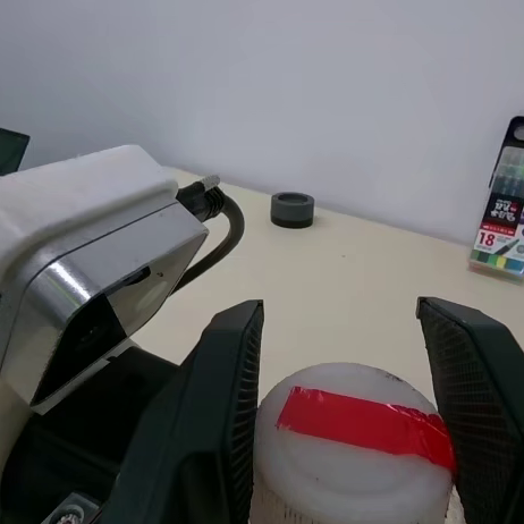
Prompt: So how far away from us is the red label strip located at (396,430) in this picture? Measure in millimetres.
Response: 81

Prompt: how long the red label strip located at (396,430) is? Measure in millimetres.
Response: 32

